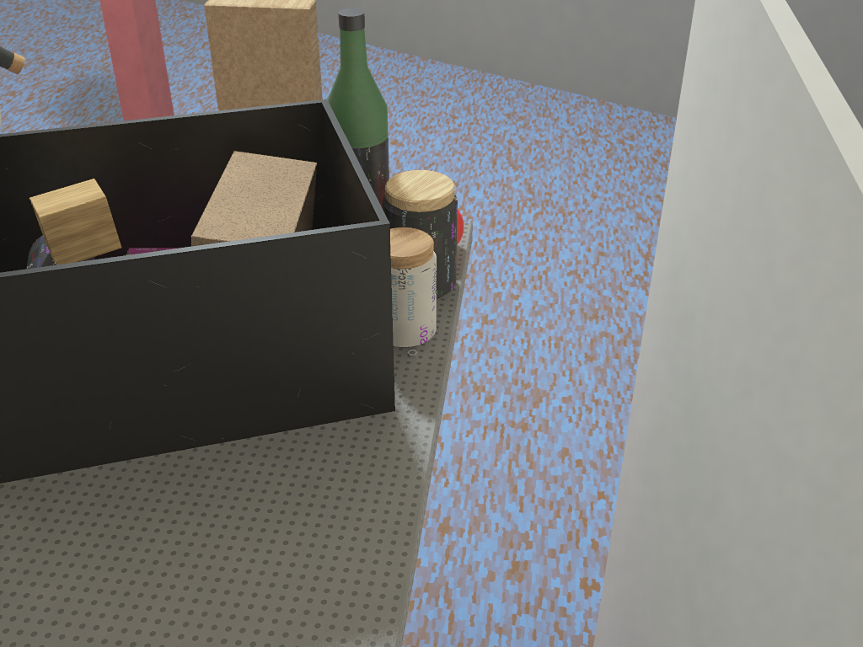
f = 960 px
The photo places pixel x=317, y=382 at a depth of 93.3 cm.
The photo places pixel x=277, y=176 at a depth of 102.0 cm.
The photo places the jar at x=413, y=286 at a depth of 101.8 cm.
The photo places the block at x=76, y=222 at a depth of 90.6 cm.
